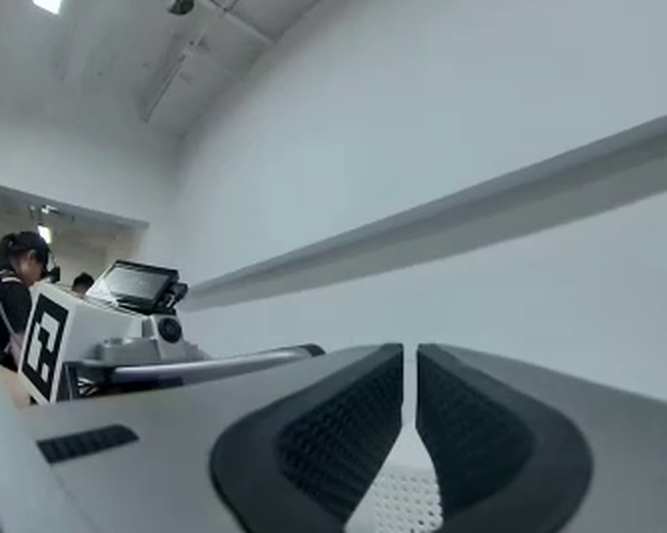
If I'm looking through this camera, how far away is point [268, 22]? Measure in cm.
180.3
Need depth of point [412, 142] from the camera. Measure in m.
0.961
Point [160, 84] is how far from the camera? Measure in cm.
263.3
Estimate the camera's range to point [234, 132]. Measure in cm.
216.5
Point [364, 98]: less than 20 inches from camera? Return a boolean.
false
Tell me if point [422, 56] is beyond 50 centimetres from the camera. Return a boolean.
true
